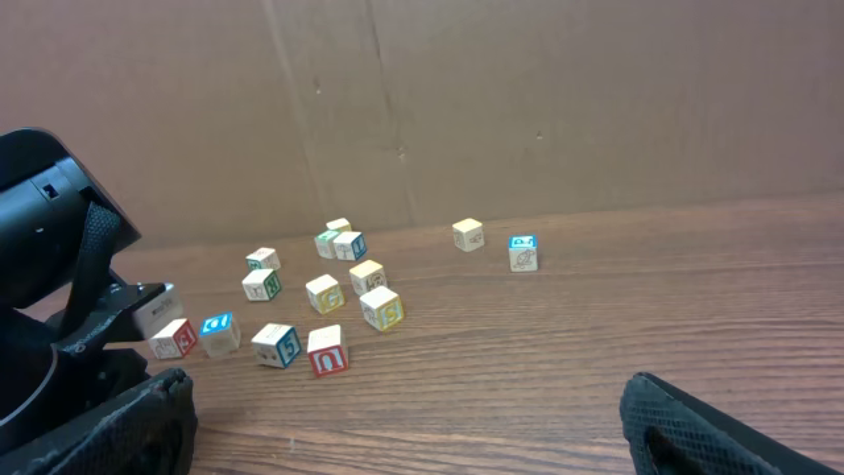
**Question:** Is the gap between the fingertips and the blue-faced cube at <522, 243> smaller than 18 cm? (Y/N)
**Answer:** N.

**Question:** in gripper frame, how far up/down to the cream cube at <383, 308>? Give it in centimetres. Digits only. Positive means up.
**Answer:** -17.0

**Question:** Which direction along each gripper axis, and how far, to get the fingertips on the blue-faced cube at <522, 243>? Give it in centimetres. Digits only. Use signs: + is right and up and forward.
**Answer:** 11.5, -13.6, 36.2

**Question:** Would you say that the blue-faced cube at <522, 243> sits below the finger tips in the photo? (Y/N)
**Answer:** N.

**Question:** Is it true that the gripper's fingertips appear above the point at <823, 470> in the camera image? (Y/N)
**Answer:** Y.

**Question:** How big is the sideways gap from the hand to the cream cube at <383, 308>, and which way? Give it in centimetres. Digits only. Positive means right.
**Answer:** -3.7

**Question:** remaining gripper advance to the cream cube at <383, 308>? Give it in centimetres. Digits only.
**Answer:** 28.5

